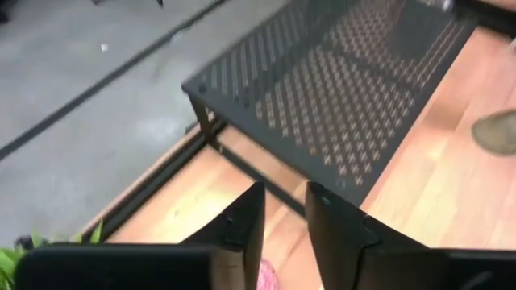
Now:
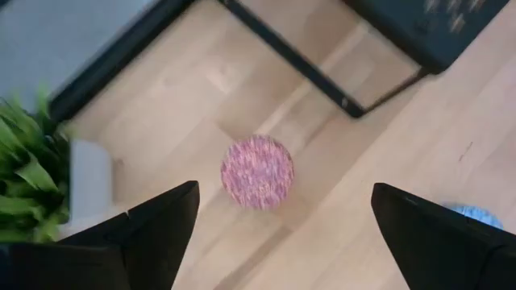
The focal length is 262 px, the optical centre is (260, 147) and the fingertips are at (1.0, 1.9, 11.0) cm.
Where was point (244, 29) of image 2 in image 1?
[235, 169]
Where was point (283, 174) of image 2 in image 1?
[269, 286]
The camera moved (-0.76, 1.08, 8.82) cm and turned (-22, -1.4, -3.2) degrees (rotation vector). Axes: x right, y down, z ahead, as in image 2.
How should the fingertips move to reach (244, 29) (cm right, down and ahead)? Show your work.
In image 1: (235, 169)
Lens distortion: small
Without the rotation = (235, 169) rotated by (22, 1.4, 3.2) degrees = (242, 65)
Disparity in y = 65 - 29 = 36 px
Pixels from centre = 65 - 147 = -82 px
Depth = (focal length · move down - pixels from centre · move ahead) / disparity = (262 · 1.08 - (-82) · 8.82) / 36 = (282.96 - (-723.24)) / 36 = 1006.2 / 36 = 28.0 cm
Right of the camera = (x - centre x) · depth / focal length = (244 - 260) · 28.0 / 262 = -1.7 cm
Down from the camera = (y - centre y) · depth / focal length = (29 - 147) · 28.0 / 262 = -12.6 cm
From the fingertips = (right, down, depth) - fingertips = (-1.7, -12.6, 28.0) - (1.0, 1.9, 11.0) = (-2.7, -14.5, 17.0) cm
Between the fingers? no
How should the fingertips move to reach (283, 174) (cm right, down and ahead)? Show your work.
In image 1: (269, 286)
Lens distortion: small
Without the rotation = (269, 286) rotated by (22, 1.4, 3.2) degrees = (270, 175)
Disparity in x = 270 - 283 = -13 px
Pixels from centre = 270 - 260 = 10 px
Depth = (focal length · move right - pixels from centre · move ahead) / disparity = (262 · (-0.76) - 10 · 8.82) / (-13) = (-199.12 - 88.2) / (-13) = -287.32 / (-13) = 22.1 cm
Right of the camera = (x - centre x) · depth / focal length = (283 - 260) · 22.1 / 262 = 1.9 cm
Down from the camera = (y - centre y) · depth / focal length = (174 - 147) · 22.1 / 262 = 2.3 cm
From the fingertips = (right, down, depth) - fingertips = (1.9, 2.3, 22.1) - (1.0, 1.9, 11.0) = (0.9, 0.4, 11.1) cm
Between the fingers? no
